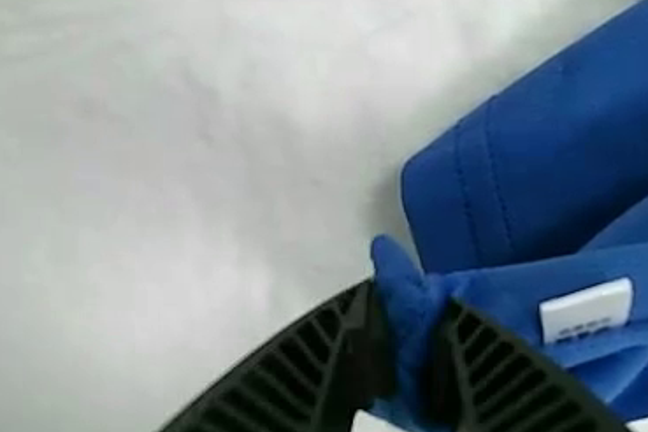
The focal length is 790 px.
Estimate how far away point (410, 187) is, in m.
0.174
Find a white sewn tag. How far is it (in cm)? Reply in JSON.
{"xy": [585, 309], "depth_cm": 14.1}
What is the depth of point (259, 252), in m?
0.184
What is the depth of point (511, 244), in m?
0.169
